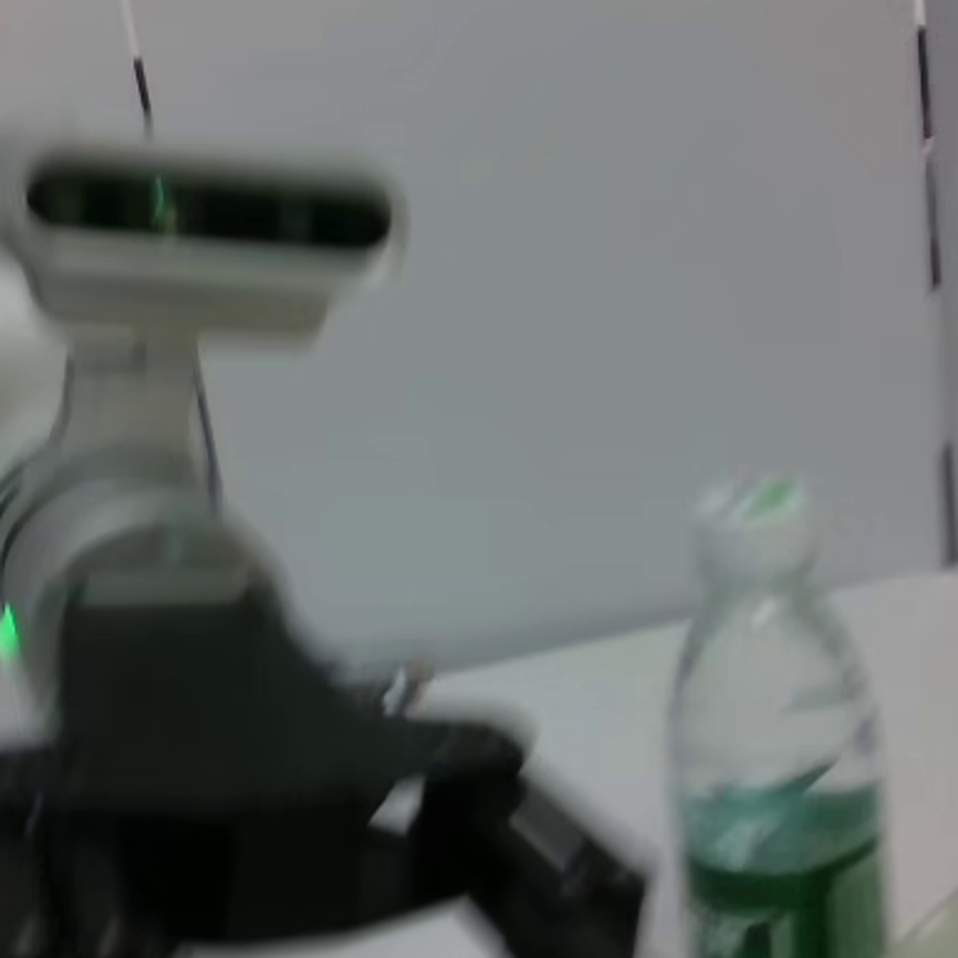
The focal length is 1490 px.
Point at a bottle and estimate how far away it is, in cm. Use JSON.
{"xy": [771, 709], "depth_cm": 41.8}
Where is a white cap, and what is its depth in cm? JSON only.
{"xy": [756, 521], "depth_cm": 41.2}
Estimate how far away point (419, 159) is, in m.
0.768
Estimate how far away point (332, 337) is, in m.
0.784
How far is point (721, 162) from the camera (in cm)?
79.7
